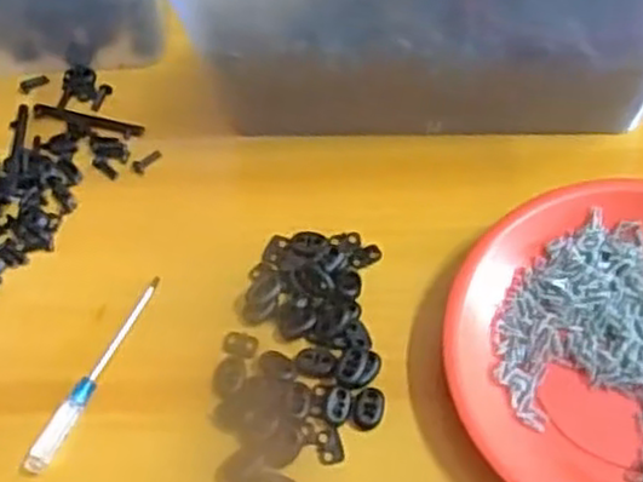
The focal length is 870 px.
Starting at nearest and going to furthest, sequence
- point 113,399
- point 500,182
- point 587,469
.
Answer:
point 587,469 < point 113,399 < point 500,182

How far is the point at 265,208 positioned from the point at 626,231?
7.93 inches

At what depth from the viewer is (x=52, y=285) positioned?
50.0 cm

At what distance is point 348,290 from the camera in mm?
472

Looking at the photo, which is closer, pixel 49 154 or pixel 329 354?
pixel 329 354

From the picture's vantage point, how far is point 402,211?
1.654 ft

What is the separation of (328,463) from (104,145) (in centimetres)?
24.8

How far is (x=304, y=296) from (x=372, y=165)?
9.9 centimetres

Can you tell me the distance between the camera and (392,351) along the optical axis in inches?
18.09

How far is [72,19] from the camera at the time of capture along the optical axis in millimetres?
590

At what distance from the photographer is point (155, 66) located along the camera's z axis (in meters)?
0.584

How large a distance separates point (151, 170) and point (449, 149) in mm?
181

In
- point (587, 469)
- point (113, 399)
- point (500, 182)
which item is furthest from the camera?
point (500, 182)

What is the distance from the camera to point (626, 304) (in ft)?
1.481

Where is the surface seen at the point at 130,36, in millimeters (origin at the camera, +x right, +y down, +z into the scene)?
(-128, -137, 593)

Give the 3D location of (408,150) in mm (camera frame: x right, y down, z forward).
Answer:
(52, -54, 527)

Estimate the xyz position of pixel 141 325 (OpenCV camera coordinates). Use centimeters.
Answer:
(-9.9, 4.7, 48.1)

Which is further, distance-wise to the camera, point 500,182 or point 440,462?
point 500,182

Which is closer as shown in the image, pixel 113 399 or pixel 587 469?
pixel 587 469

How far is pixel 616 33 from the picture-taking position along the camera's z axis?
1.517ft

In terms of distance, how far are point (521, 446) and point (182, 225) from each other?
0.227 metres

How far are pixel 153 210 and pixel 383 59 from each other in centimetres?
16.1

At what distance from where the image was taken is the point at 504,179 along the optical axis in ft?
1.676
